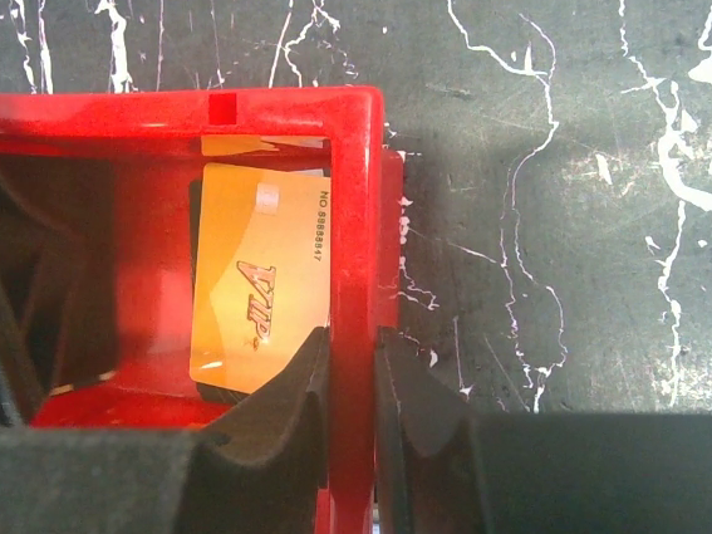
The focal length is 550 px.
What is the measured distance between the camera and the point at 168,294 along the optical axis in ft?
0.712

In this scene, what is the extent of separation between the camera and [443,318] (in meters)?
0.193

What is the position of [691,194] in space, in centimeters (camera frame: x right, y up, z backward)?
(10.4, 2.3, -16.7)

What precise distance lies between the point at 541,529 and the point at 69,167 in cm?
21.5

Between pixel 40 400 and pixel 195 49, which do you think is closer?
pixel 40 400

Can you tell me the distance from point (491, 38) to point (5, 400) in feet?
0.576

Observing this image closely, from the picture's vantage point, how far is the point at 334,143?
0.119m

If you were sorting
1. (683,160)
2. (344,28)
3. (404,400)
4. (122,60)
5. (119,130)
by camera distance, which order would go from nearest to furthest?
(404,400) → (119,130) → (683,160) → (344,28) → (122,60)

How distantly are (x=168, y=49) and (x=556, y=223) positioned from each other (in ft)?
0.512

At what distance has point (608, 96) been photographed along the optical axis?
16.9 centimetres

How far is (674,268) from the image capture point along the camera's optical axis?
17.1cm

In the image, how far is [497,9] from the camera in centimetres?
17.4

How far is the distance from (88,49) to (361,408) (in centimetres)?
18.5

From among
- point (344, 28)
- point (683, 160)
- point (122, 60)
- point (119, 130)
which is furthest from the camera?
point (122, 60)

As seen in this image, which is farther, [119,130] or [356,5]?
[356,5]

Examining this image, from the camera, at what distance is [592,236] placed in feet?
0.579

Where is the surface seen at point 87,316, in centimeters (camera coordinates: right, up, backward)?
(-10.8, -2.0, -22.0)

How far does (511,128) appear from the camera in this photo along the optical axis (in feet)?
0.585

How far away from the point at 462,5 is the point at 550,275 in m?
0.093

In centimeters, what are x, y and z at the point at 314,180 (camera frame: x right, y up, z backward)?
(-1.4, 3.0, -18.8)

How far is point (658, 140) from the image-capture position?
167 millimetres

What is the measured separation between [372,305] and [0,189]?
0.332 feet

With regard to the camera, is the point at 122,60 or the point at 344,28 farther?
the point at 122,60
